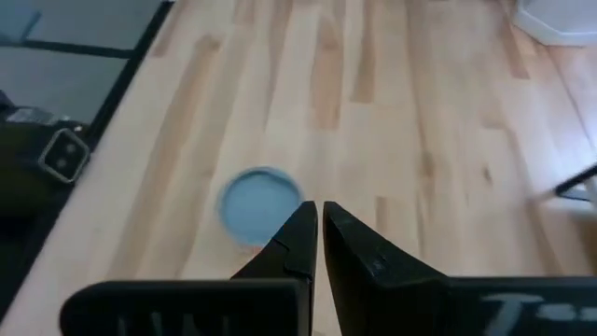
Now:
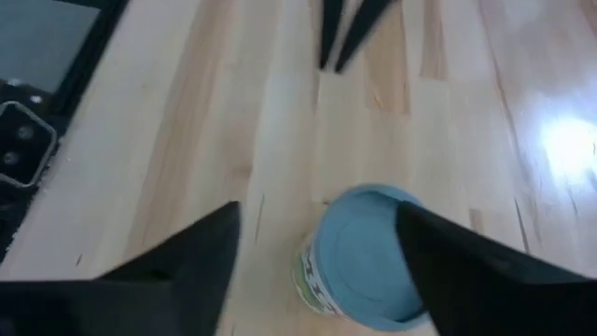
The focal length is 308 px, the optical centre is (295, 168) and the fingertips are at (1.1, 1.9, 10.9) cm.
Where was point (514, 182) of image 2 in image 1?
[417, 177]
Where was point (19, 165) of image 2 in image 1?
[65, 168]
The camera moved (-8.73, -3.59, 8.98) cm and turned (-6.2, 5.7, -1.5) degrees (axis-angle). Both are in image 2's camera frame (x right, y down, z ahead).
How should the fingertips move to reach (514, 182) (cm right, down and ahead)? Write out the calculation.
Same point in image 1: (417, 177)
Lens distortion: small
Without the rotation = (417, 177) rotated by (6.2, -5.7, 1.5) degrees = (383, 147)
Disparity in x = 383 - 514 = -131 px
Pixels from centre = 383 - 295 = 88 px
Depth = (focal length * move right - pixels from centre * move ahead) / disparity = (308 * (-8.73) - 88 * 8.98) / (-131) = (-2688.84 - 790.24) / (-131) = -3479.08 / (-131) = 26.6 cm
Right of the camera: about 19.2 cm
Down from the camera: about 1.2 cm
From the fingertips = (right, down, depth) - fingertips = (19.2, 1.2, 26.6) - (1.1, 1.9, 10.9) = (18.1, -0.7, 15.7) cm
Would the fingertips close on that exact spot? no
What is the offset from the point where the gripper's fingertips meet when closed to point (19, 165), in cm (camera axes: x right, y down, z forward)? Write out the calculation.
Same point in image 1: (65, 168)
Lens distortion: small
Without the rotation = (65, 168) rotated by (6.2, -5.7, 1.5) degrees = (12, 126)
Disparity in y = 126 - 165 = -39 px
Pixels from centre = 126 - 168 = -42 px
Depth = (focal length * move down - pixels from centre * move ahead) / disparity = (308 * (-3.59) - (-42) * 8.98) / (-39) = (-1105.72 - (-377.16)) / (-39) = -728.56 / (-39) = 18.7 cm
Right of the camera: about -17.0 cm
Down from the camera: about -0.2 cm
From the fingertips = (right, down, depth) - fingertips = (-17.0, -0.2, 18.7) - (1.1, 1.9, 10.9) = (-18.1, -2.1, 7.8) cm
Would the fingertips close on that exact spot? no
